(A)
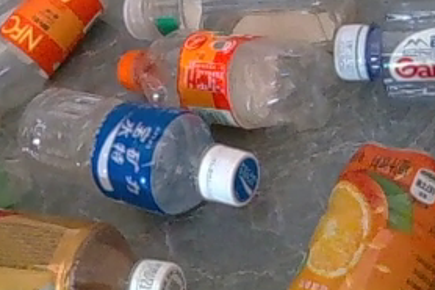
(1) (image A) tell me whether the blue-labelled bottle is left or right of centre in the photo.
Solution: Left.
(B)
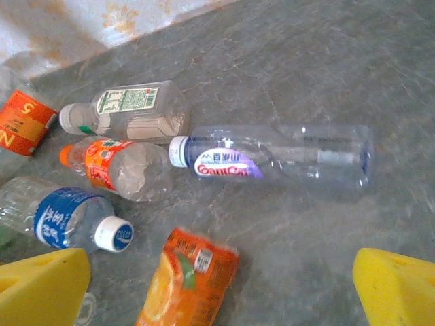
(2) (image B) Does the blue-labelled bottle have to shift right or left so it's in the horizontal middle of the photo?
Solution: Left.
